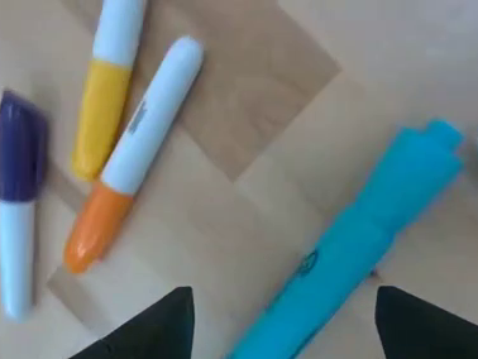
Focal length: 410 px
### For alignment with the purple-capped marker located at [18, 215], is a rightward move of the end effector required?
no

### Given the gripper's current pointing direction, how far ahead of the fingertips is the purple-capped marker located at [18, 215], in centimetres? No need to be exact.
~4 centimetres

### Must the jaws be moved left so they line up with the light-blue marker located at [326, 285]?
no

